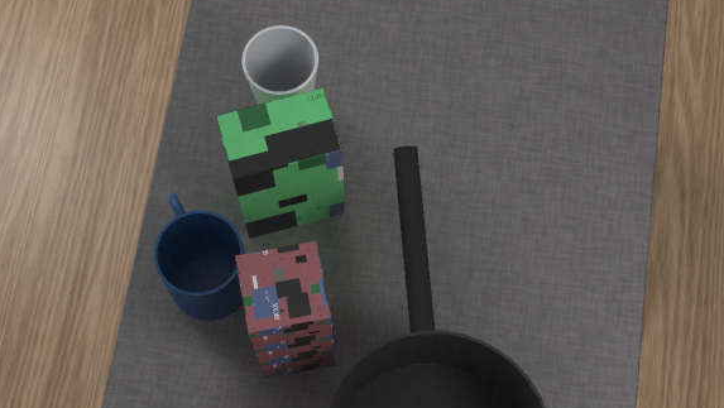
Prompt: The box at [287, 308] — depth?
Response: 95.7 cm

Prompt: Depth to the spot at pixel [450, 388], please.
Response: 112.1 cm

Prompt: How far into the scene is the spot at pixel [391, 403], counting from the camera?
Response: 111.6 cm

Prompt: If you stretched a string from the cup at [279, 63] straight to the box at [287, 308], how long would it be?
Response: 32.4 cm

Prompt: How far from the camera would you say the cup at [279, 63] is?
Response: 118.7 cm

